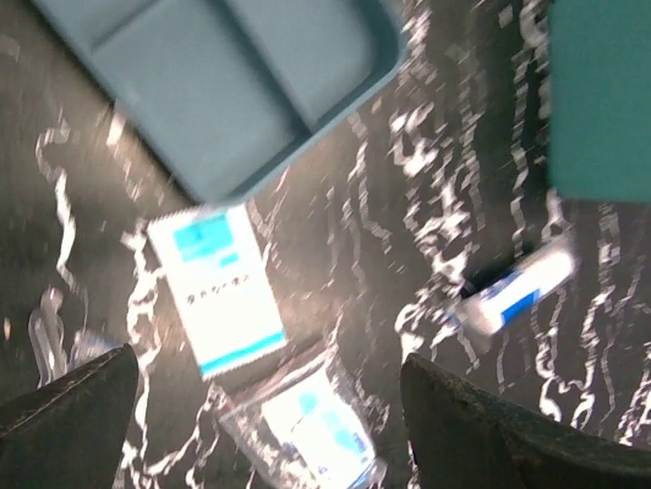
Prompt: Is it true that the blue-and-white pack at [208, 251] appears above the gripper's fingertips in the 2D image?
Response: yes

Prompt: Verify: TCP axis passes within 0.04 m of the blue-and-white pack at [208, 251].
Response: no

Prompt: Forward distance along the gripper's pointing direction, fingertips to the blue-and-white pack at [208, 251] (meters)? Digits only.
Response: 0.124

